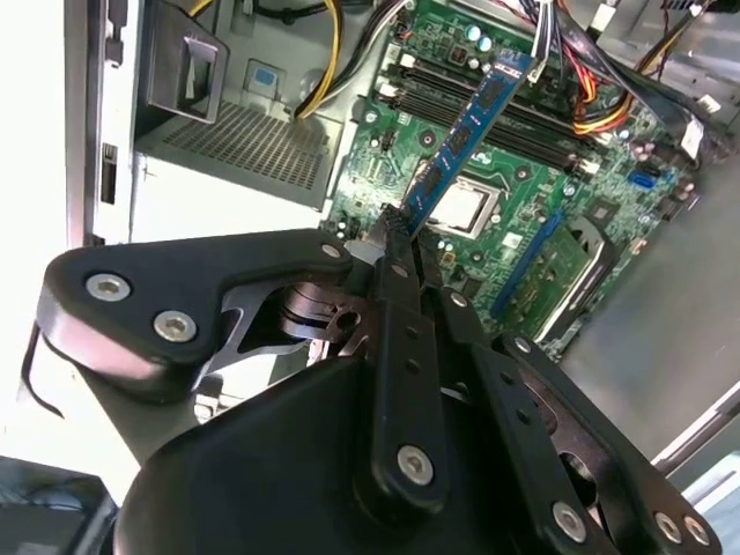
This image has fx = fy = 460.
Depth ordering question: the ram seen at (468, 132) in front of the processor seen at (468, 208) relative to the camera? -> yes
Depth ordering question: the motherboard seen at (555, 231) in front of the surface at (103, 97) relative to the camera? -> no
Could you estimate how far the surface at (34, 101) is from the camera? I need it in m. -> Maybe 0.162 metres.
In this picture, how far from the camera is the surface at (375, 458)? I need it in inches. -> It's 2.4 inches away.
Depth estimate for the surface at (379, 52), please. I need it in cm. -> Maybe 29.9 centimetres.
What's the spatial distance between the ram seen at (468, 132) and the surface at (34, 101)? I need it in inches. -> About 6.0 inches, straight-line.
